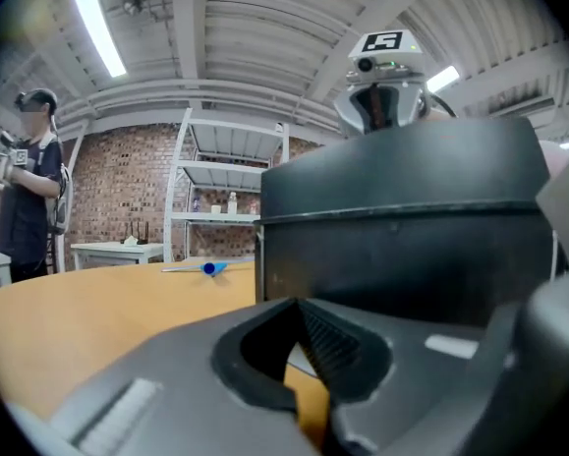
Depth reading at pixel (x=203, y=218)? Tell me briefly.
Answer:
Depth: 3.3 feet.
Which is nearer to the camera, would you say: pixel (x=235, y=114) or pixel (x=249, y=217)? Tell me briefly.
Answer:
Pixel (x=249, y=217) is the nearer one.
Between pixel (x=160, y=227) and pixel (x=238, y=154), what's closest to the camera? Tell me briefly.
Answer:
Pixel (x=160, y=227) is nearer the lens.
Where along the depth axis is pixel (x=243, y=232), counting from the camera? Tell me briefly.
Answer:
5.5 feet or so.
